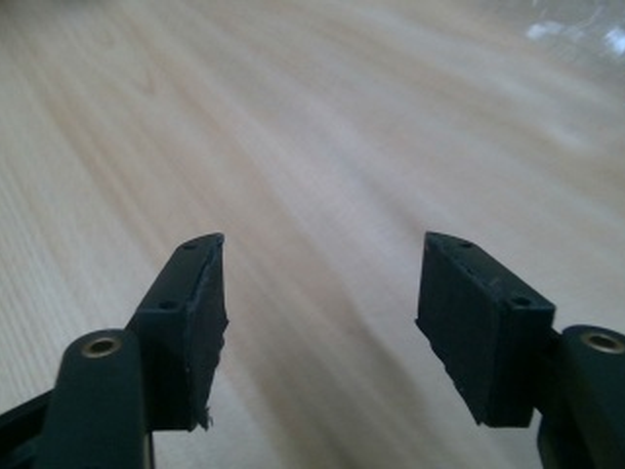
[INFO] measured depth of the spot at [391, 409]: 11.4 centimetres
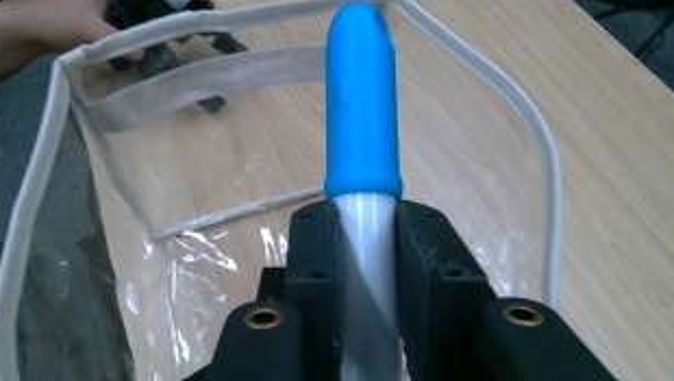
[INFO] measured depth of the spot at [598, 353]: 37.0 centimetres
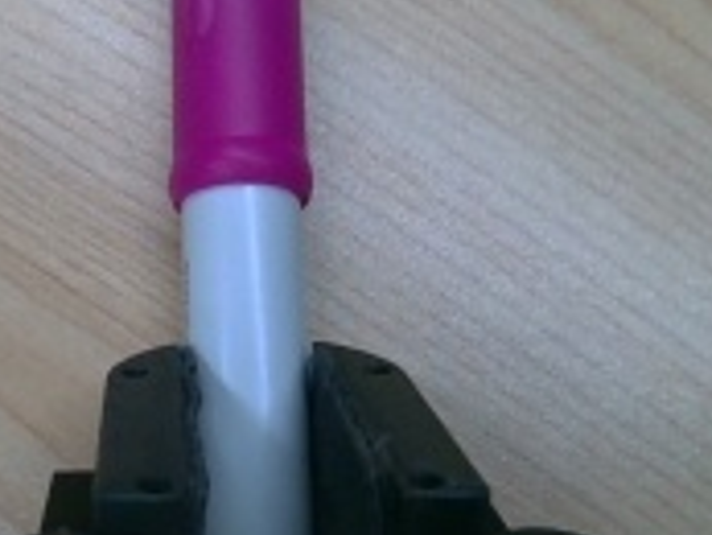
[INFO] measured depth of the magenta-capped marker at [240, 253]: 8.7 centimetres
